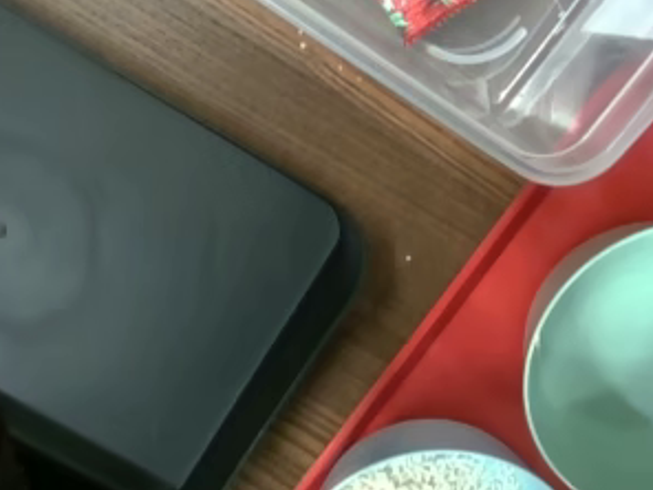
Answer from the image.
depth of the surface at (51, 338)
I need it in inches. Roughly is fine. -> 12 inches
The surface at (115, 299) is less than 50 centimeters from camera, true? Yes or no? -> yes
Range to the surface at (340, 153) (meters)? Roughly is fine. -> 0.29 meters
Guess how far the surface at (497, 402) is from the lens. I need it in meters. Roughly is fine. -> 0.32 meters
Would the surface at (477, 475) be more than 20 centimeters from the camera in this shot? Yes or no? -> yes
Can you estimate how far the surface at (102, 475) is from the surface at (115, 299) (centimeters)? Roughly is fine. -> 9 centimeters
